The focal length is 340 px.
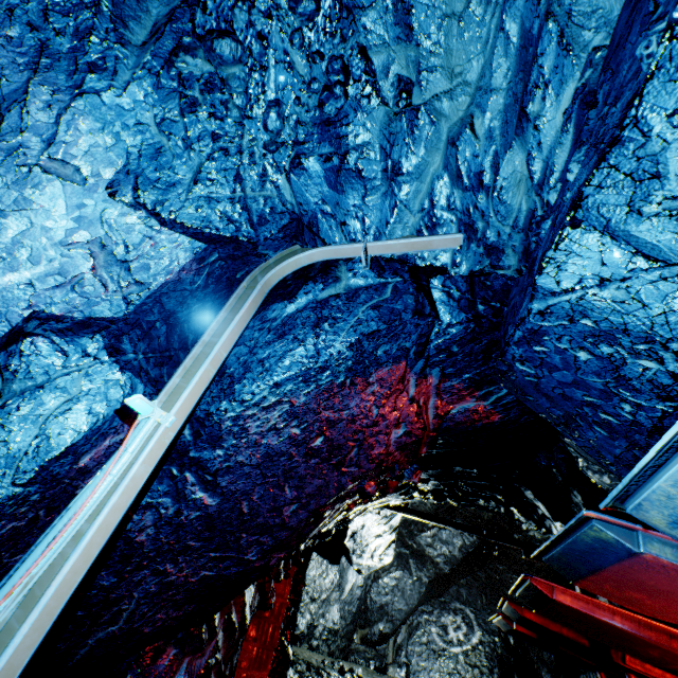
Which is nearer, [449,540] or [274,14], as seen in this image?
[274,14]

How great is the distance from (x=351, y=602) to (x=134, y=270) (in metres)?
15.8

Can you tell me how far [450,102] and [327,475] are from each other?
2.98m

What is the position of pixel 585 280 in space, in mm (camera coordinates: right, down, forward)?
(1057, -252, 1455)

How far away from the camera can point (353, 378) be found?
2.71 meters

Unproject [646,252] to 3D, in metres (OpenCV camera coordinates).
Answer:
(1.16, -0.33, 1.28)

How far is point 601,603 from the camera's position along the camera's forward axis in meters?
4.41

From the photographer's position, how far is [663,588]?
2.85m

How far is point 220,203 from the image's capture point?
8.28 feet

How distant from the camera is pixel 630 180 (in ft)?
4.05

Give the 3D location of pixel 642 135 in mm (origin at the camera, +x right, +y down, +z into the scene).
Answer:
(1056, -710, 1180)

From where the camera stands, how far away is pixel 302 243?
117 inches

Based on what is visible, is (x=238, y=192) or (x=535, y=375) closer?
(x=535, y=375)

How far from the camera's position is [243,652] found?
5.05m

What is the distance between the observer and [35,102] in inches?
76.1

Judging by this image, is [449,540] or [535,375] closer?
[535,375]

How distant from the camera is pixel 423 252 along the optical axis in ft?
8.98

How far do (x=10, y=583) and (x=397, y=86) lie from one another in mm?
3467

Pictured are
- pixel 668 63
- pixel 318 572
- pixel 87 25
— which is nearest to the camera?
pixel 668 63

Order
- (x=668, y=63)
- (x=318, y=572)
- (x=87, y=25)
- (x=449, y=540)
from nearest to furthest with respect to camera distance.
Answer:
(x=668, y=63) < (x=87, y=25) < (x=318, y=572) < (x=449, y=540)

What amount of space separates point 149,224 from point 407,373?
231cm

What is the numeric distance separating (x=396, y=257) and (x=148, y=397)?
2.22m

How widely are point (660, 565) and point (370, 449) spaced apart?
7.64 ft
